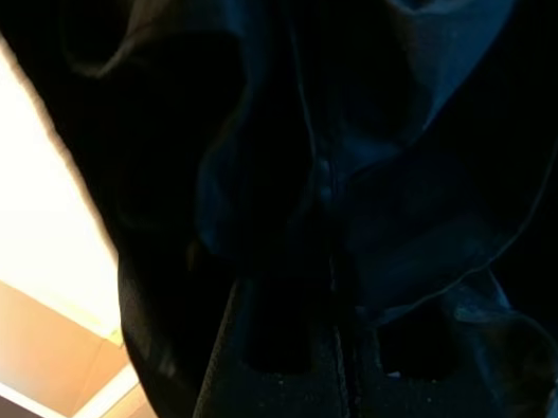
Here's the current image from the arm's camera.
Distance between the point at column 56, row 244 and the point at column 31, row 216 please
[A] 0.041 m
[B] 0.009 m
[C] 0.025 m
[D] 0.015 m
[C] 0.025 m

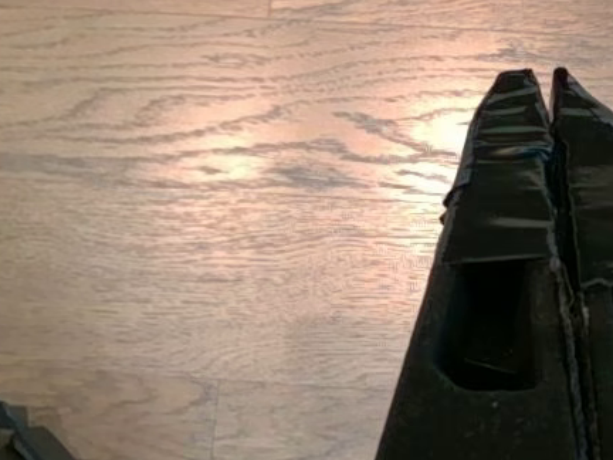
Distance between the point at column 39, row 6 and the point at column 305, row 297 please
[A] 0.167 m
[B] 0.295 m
[B] 0.295 m

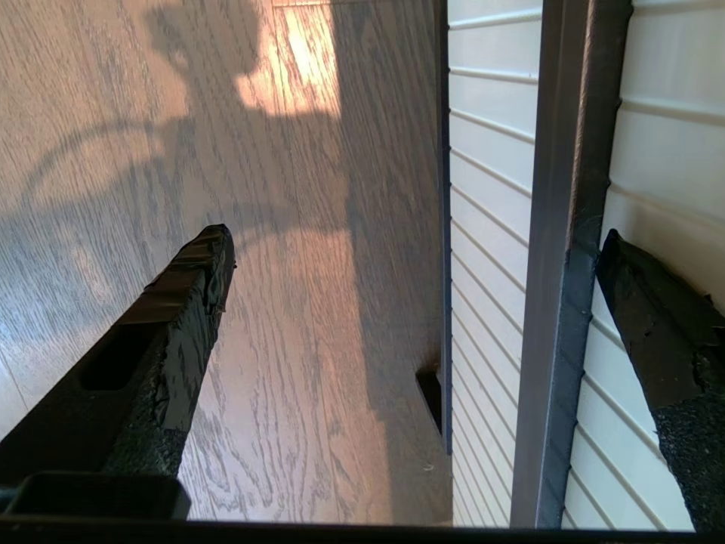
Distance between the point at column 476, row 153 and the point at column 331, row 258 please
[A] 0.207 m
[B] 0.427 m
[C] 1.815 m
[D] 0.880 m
[A] 0.207 m

